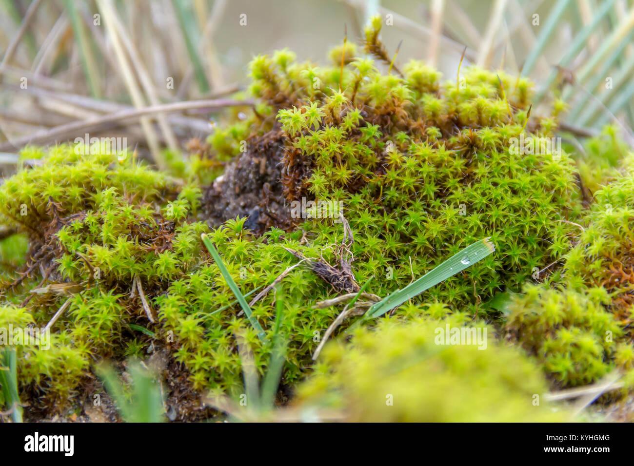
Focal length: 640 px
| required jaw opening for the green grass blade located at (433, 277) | 3 millimeters |
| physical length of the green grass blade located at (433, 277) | 35 millimeters |
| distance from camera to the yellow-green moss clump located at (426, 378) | 113 millimeters |
